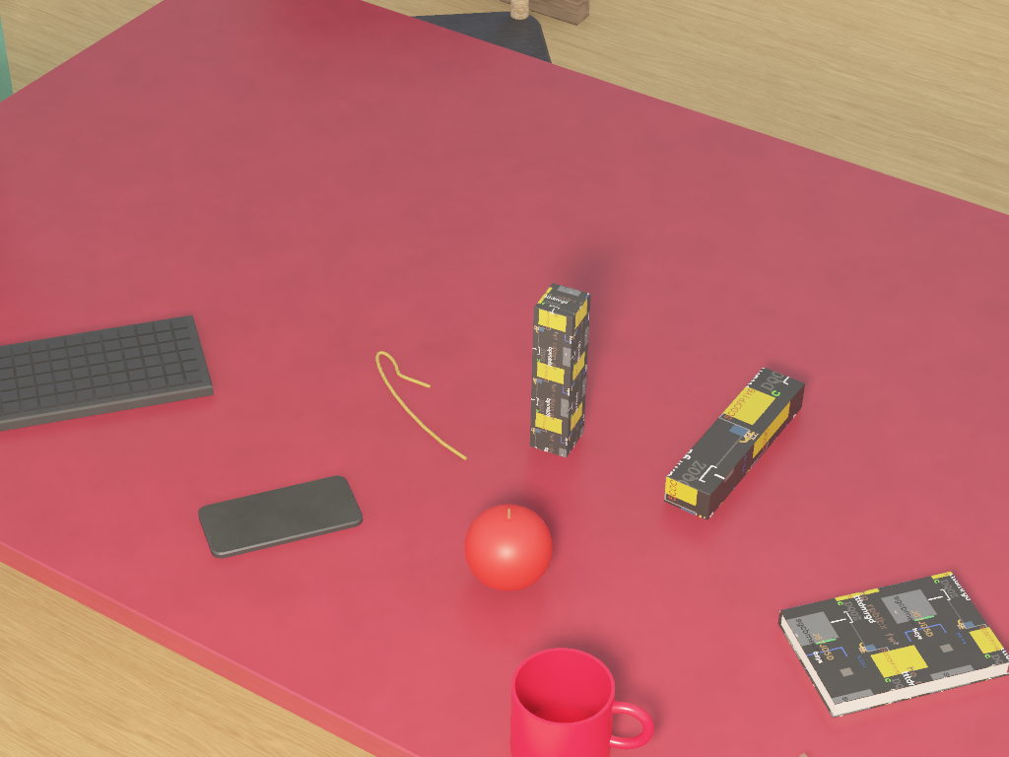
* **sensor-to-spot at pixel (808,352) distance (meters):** 2.2
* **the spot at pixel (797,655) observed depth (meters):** 1.8
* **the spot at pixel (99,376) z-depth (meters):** 2.1
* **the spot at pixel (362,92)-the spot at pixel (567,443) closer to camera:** spot at pixel (567,443)
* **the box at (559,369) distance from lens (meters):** 2.0
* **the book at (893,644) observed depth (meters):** 1.8
